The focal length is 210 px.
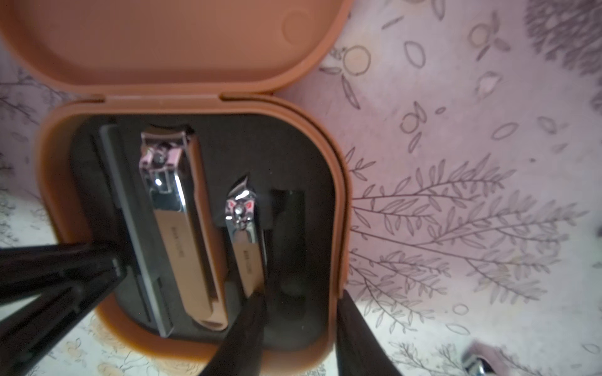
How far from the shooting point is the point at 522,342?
0.097 m

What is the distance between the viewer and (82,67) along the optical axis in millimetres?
71

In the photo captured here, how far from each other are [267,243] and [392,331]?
0.076 meters

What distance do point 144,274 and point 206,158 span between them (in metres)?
0.057

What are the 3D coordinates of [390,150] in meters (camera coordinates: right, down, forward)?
(0.034, -0.012, 0.077)

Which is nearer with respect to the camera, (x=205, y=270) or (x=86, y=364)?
(x=205, y=270)

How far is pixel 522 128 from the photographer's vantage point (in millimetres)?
70

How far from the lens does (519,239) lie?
0.082 metres

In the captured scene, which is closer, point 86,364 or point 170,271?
point 170,271

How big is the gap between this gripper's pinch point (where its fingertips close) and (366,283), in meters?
0.032

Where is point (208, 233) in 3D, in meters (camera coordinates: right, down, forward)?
(-0.033, 0.017, 0.079)

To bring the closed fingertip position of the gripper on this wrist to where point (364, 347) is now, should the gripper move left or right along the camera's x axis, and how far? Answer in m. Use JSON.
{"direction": "right", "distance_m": 0.020}

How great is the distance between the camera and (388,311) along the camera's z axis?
0.100 meters

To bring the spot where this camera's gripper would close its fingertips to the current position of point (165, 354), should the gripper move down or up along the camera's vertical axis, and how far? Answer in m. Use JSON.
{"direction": "down", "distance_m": 0.024}

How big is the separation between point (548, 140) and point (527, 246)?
0.039 m

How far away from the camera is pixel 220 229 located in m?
0.083

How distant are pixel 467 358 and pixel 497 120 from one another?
10.6 centimetres

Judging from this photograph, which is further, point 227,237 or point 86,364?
point 86,364

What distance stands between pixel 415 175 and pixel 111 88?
0.337 feet

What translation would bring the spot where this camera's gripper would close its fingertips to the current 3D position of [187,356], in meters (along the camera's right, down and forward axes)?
(-0.053, 0.025, 0.005)

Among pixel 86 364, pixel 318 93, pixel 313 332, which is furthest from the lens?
pixel 86 364

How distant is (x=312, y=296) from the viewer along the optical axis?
0.089 m

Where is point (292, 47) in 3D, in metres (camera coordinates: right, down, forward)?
(-0.002, -0.040, 0.066)

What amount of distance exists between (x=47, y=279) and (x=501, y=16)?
0.530 ft

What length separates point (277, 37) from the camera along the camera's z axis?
0.215 feet

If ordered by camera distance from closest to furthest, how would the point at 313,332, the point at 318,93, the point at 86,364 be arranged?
the point at 318,93, the point at 313,332, the point at 86,364

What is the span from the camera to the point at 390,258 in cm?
9.1
